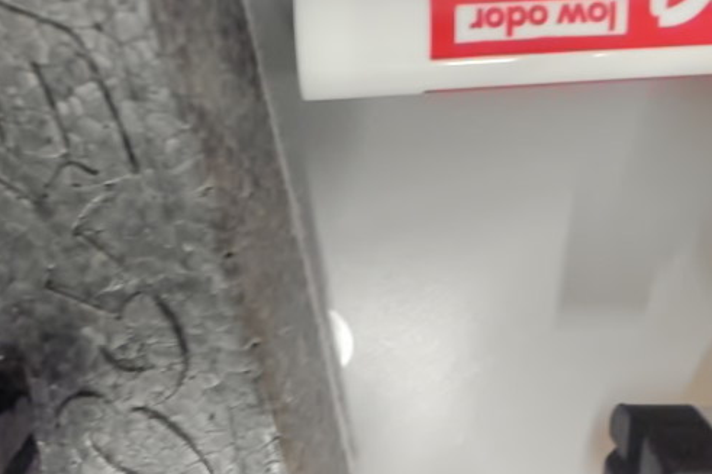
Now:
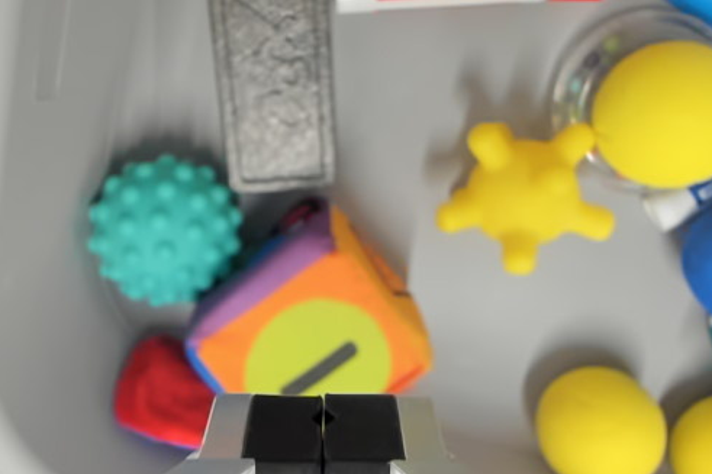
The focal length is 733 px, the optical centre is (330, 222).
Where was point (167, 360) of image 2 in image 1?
out of view
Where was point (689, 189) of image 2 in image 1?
out of view
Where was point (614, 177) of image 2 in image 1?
out of view
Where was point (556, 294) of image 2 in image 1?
out of view
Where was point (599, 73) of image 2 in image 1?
out of view
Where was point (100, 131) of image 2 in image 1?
out of view
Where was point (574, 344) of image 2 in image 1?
out of view
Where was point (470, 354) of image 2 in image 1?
out of view
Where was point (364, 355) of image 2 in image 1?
out of view
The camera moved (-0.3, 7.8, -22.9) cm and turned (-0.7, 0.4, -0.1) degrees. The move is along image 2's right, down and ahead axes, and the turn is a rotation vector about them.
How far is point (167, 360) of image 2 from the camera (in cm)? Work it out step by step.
Match in image 1: out of view, so can't triangulate
Depth by eye: about 34.4 cm
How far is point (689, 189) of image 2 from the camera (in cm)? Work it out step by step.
Match in image 1: out of view, so can't triangulate
Depth by eye: about 35.0 cm
